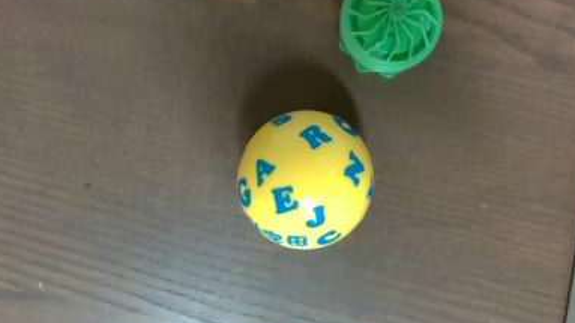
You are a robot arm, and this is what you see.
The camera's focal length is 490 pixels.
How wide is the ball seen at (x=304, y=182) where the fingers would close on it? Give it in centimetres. 6.1 centimetres
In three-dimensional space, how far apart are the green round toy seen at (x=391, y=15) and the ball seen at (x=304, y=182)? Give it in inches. 4.1 inches
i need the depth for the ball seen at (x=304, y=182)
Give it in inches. 8.2 inches
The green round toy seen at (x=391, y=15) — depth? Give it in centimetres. 24.2 centimetres
